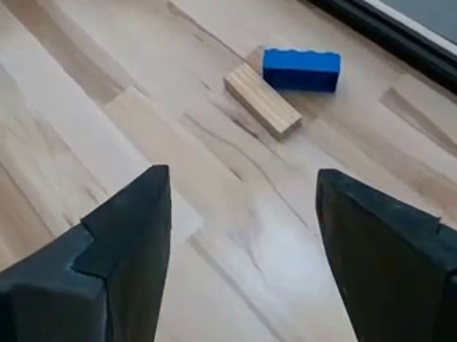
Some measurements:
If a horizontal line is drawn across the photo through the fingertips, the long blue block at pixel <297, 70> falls above it.
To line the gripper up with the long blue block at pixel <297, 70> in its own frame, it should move 0.069m right and 0.047m down.
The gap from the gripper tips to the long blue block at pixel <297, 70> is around 0.283m.
